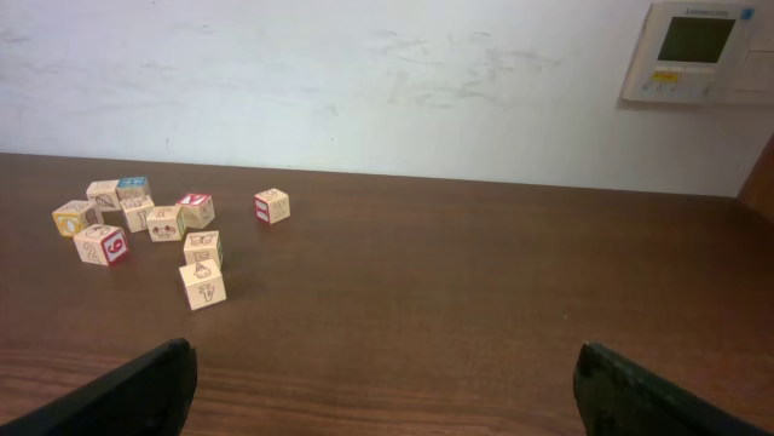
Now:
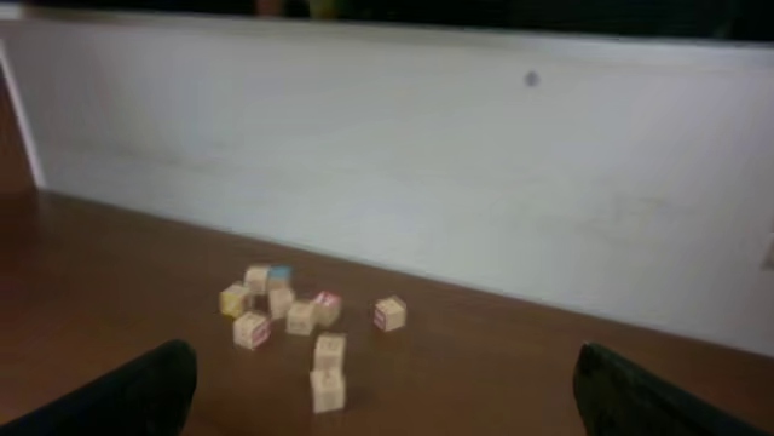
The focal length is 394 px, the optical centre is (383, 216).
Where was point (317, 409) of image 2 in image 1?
[194, 306]
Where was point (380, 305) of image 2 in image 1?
[260, 195]
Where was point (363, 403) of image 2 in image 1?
[250, 291]
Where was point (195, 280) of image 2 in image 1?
[18, 208]
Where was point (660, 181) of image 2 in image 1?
[528, 32]
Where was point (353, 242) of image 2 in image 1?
[225, 144]
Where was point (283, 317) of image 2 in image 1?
[145, 228]
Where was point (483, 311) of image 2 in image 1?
[374, 192]
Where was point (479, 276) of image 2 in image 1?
[367, 161]
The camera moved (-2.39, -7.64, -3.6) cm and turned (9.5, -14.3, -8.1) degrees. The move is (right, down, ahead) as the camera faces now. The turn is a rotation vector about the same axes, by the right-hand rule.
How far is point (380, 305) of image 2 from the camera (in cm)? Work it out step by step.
In image 1: (260, 195)
Lens distortion: small
Without the rotation = (260, 195) rotated by (-9.5, 14.3, 8.1) degrees = (361, 250)
Disparity in y = 250 − 305 = -55 px
Pixels from centre = 250 − 216 = 34 px
Depth = (focal length × move down − pixels from centre × move ahead) ÷ disparity = (394 × (-7.64) − 34 × (-3.6)) ÷ (-55) = (-3010.16 − (-122.4)) ÷ (-55) = -2887.76 ÷ (-55) = 52.5 cm
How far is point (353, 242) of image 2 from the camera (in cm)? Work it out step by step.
In image 1: (225, 144)
Lens distortion: small
Without the rotation = (225, 144) rotated by (-9.5, 14.3, 8.1) degrees = (339, 199)
Disparity in y = 199 − 242 = -43 px
Pixels from centre = 199 − 216 = -17 px
Depth = (focal length × move down − pixels from centre × move ahead) ÷ disparity = (394 × (-7.64) − (-17) × (-3.6)) ÷ (-43) = (-3010.16 − 61.2) ÷ (-43) = -3071.36 ÷ (-43) = 71.4 cm
